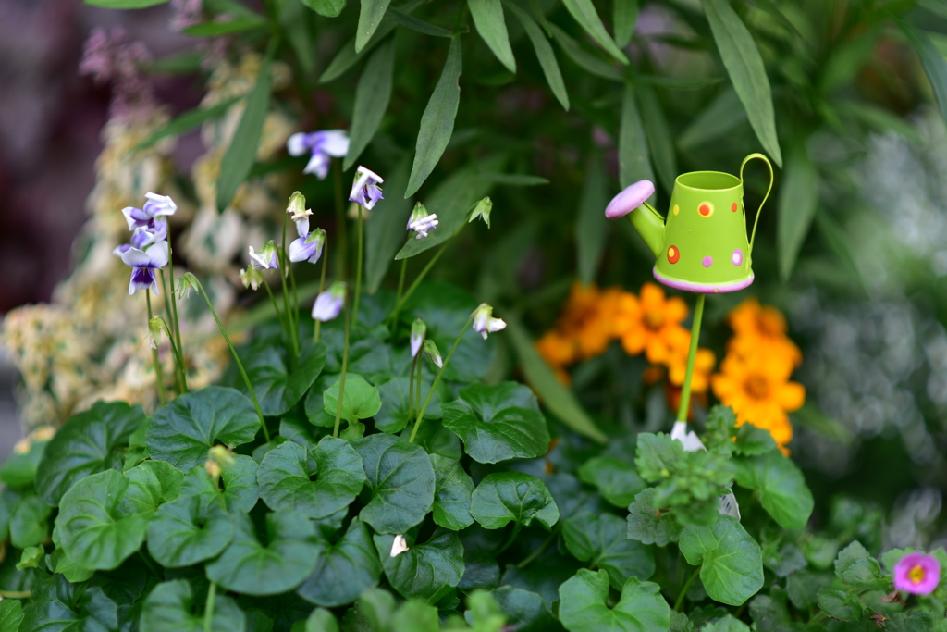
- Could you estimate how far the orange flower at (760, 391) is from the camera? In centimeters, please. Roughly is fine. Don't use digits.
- forty-two centimetres
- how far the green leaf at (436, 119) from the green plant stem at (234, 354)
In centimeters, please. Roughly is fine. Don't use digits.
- ten centimetres
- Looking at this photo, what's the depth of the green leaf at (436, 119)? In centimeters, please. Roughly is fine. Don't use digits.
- thirty-two centimetres
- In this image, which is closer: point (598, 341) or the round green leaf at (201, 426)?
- the round green leaf at (201, 426)
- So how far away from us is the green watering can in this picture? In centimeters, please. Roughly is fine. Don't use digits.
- thirty-one centimetres
